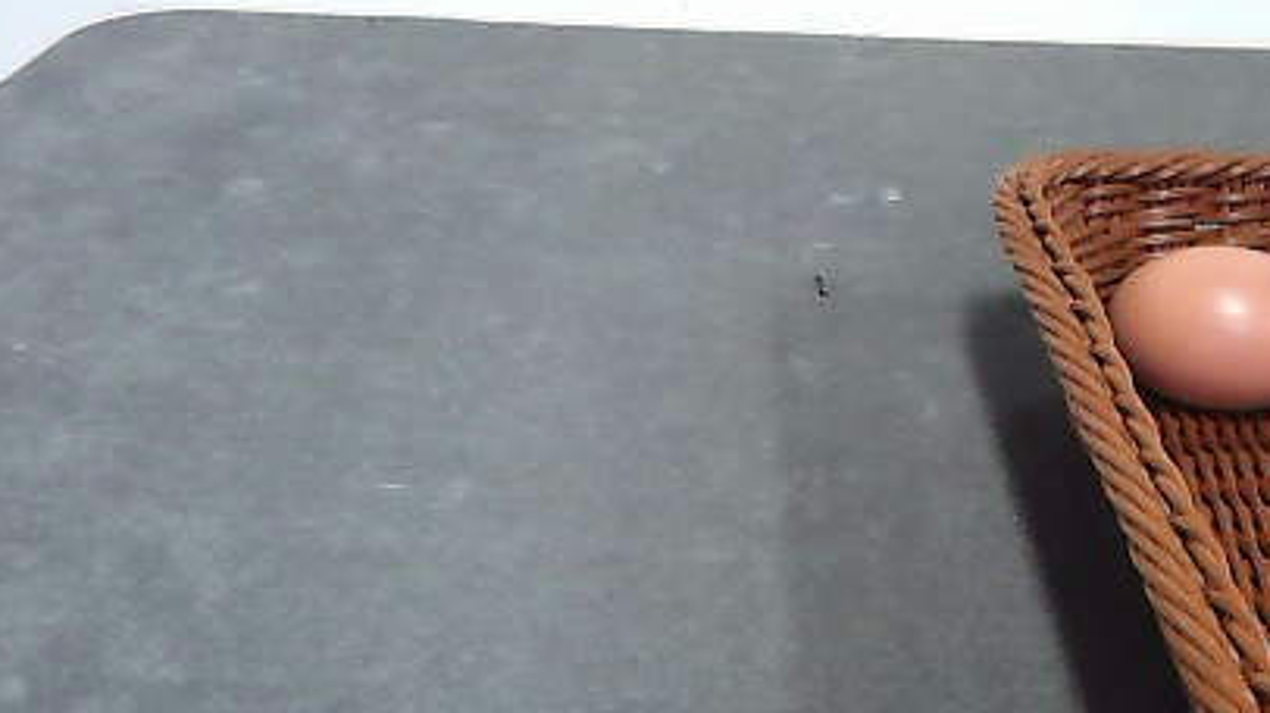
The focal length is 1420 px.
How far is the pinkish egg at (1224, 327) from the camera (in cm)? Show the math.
True size ≈ 4.6 cm
Endpoints: (1224, 248), (1224, 411)
Size in pixels = 411 − 248 = 163 px
Distance = focal length × true size ÷ size in pixels = 1420 × 4.6 ÷ 163 = 40.1 cm
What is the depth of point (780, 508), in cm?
38.7
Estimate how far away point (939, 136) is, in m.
0.63
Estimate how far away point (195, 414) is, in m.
0.42
